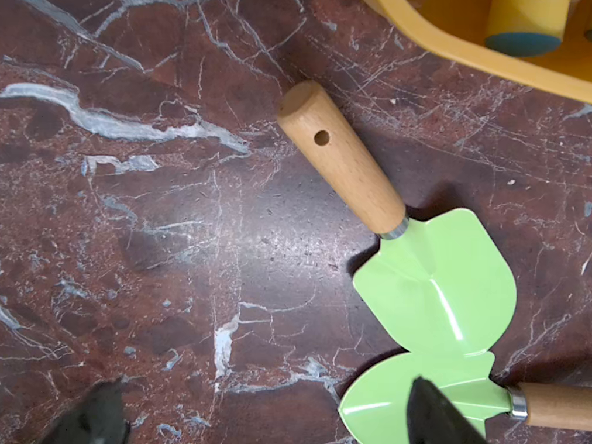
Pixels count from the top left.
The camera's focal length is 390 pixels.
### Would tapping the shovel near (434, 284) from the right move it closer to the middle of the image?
Yes

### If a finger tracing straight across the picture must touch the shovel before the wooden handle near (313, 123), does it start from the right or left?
Right

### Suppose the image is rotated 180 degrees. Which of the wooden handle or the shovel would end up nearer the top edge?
The shovel

